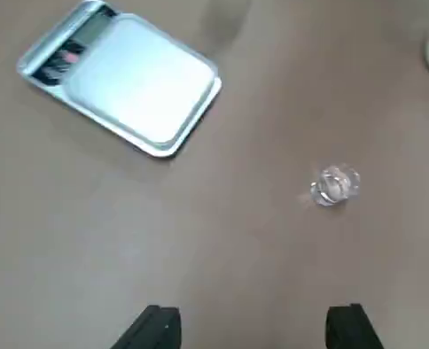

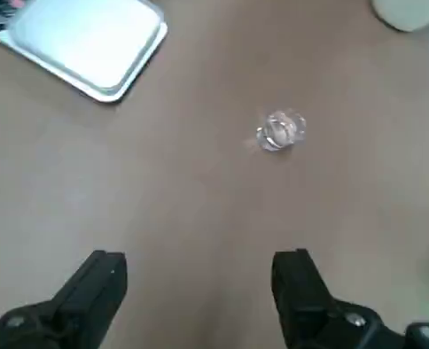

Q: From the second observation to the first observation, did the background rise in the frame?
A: No.
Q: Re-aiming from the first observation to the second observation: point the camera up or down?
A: Down.
